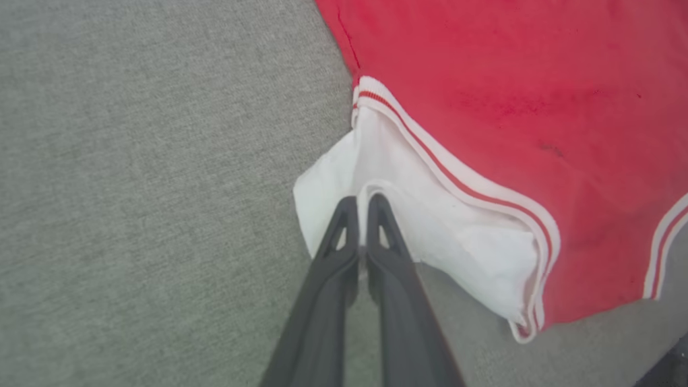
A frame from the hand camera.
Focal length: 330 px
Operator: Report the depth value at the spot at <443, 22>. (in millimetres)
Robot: approx. 191 millimetres
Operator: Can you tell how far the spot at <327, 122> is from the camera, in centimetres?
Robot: approx. 16.1 centimetres
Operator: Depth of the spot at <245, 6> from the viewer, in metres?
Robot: approx. 0.178 metres
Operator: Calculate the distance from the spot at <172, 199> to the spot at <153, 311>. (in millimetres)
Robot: approx. 44 millimetres
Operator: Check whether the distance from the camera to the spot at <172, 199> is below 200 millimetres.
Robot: yes
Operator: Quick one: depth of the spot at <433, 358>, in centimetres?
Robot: approx. 5.8 centimetres
